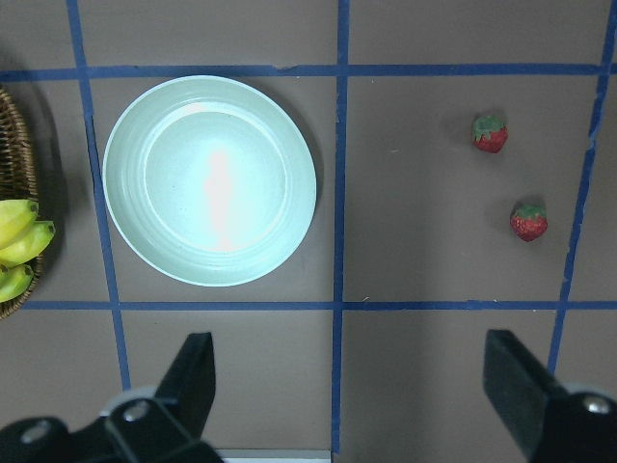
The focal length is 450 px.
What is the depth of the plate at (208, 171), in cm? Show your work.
True size ≈ 19.6 cm
Edge pixels: (103, 181), (315, 181)
Size in the image = 315 - 103 = 212 px
Depth = focal length · true size / size in the image = 450 · 19.6 / 212 = 41.6 cm
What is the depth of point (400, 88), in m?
0.412
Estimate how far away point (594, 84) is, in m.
0.411
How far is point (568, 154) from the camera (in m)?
0.432
